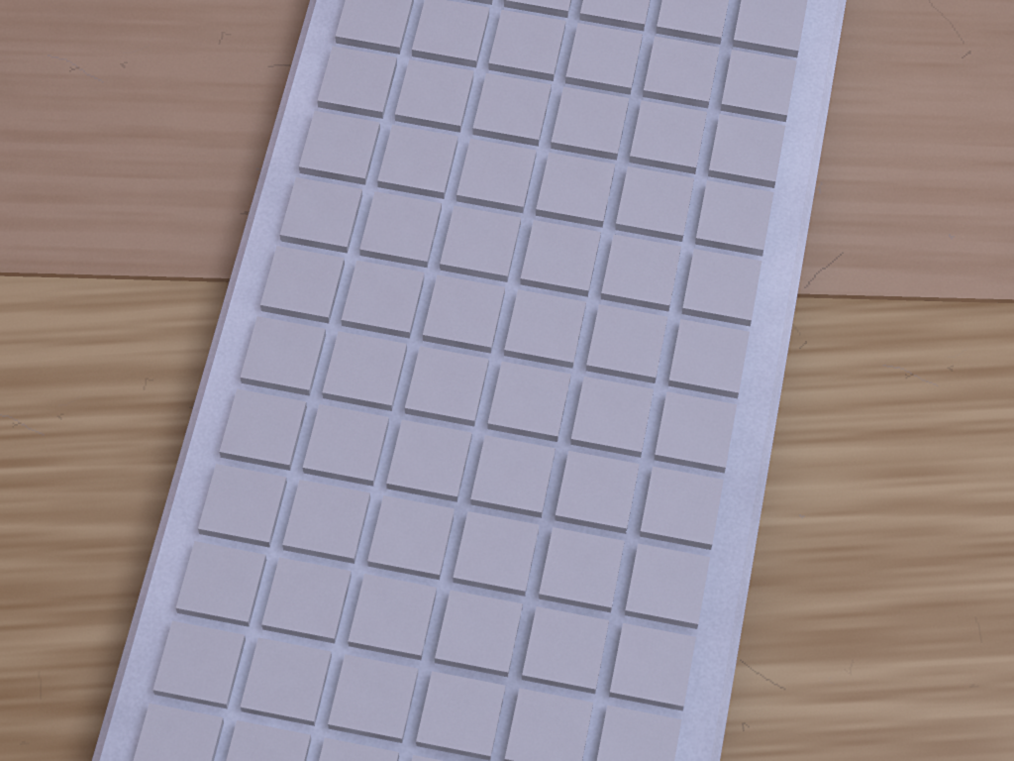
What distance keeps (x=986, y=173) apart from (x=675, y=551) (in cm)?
13.6

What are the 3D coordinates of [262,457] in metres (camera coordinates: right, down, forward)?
(-0.054, 0.017, 0.553)

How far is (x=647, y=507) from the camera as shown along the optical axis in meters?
0.549

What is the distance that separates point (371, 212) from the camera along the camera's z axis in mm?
582

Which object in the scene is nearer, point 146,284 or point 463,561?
point 463,561

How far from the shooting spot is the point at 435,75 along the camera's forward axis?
1.967 ft

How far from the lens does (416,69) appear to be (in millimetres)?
600

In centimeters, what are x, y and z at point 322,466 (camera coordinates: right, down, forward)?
(-4.1, 1.9, 55.2)

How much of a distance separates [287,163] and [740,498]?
13.5cm

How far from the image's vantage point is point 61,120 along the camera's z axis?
612 mm

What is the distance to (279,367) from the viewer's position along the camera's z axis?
0.563 metres

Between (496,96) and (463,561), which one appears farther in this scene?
(496,96)

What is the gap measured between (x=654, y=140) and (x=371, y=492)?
0.367 ft

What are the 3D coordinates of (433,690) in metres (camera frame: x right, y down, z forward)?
(-0.016, 0.066, 0.528)

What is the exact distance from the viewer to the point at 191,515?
0.549 metres

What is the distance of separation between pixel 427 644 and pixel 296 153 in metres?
0.129

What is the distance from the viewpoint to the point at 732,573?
54.5 cm

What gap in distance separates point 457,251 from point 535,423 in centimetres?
4.8

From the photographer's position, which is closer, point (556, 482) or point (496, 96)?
point (556, 482)

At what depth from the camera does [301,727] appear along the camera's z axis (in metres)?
0.527

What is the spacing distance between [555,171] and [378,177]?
0.136ft
